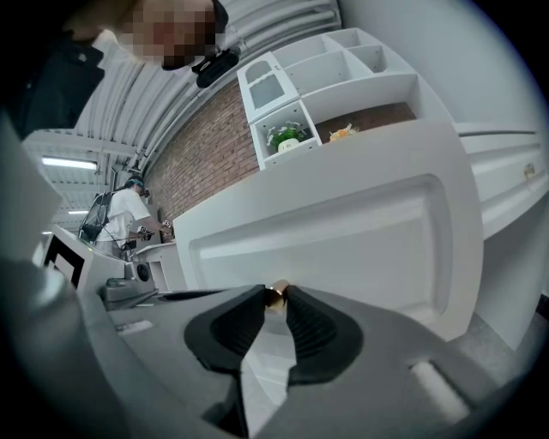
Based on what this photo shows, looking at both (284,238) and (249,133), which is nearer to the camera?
(284,238)

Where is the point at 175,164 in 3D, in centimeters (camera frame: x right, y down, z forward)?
(-141.3, -79.4, 147.9)

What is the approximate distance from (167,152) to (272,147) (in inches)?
84.64

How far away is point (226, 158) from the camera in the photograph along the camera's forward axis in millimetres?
1078

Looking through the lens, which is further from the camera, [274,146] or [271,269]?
[274,146]

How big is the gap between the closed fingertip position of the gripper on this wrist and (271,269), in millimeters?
11

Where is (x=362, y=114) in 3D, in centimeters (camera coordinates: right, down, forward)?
(56.9, -69.5, 61.1)

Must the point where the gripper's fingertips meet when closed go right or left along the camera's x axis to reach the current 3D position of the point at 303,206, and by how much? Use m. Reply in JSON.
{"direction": "right", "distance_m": 0.029}

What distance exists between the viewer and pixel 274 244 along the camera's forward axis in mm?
114

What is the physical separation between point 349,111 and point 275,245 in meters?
0.944

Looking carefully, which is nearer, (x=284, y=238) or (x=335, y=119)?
(x=284, y=238)

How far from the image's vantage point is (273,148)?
2.080 ft

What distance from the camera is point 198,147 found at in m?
1.252

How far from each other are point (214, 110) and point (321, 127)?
4.224 feet

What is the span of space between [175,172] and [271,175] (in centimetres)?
203.6

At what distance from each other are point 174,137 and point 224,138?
1.305m

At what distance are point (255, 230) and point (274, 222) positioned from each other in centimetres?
2.0

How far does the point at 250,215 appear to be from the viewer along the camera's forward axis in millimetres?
116

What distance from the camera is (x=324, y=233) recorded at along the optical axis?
3.89 inches

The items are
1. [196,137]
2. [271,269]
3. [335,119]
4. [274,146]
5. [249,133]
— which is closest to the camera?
[271,269]

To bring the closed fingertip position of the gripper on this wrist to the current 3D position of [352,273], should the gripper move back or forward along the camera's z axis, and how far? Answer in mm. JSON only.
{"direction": "back", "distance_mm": 18}

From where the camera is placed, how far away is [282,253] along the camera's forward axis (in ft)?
0.364

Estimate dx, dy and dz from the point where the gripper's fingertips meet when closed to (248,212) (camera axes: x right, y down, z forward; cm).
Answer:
(-1.8, -6.0, 1.0)

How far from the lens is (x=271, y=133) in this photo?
583mm

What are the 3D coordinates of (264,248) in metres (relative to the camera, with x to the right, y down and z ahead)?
(-0.010, 0.026, 0.117)

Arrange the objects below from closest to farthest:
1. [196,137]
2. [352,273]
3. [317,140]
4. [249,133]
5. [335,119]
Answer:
1. [352,273]
2. [317,140]
3. [335,119]
4. [249,133]
5. [196,137]

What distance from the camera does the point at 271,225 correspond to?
0.112 meters
